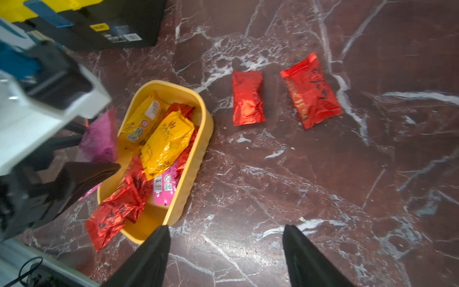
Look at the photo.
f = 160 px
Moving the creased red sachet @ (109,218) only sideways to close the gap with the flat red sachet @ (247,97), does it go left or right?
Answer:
right
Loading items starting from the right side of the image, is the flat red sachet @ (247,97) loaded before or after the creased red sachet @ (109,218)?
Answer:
before
